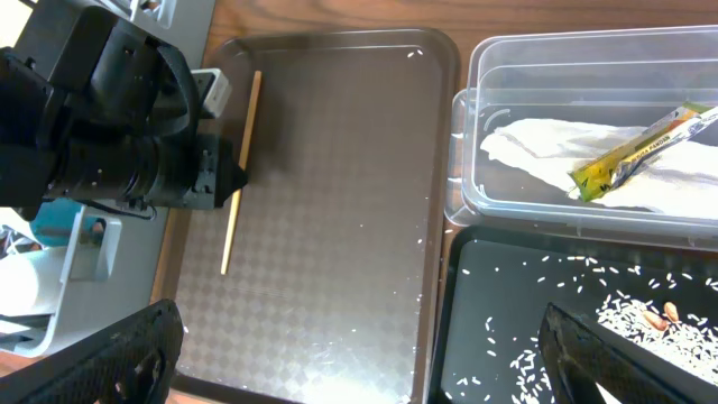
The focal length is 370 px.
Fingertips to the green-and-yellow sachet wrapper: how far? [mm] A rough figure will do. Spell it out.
two hundred eighty-one millimetres
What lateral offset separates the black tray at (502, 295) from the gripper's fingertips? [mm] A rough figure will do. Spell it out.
one hundred thirty-two millimetres right
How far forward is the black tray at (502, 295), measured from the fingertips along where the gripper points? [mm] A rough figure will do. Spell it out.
one hundred ninety-three millimetres
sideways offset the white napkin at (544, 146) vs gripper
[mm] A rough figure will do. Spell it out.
one hundred sixty-six millimetres right
